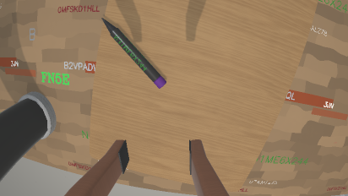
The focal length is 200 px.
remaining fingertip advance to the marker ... 128 millimeters.
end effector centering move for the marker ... 44 millimeters left; 64 millimeters up.
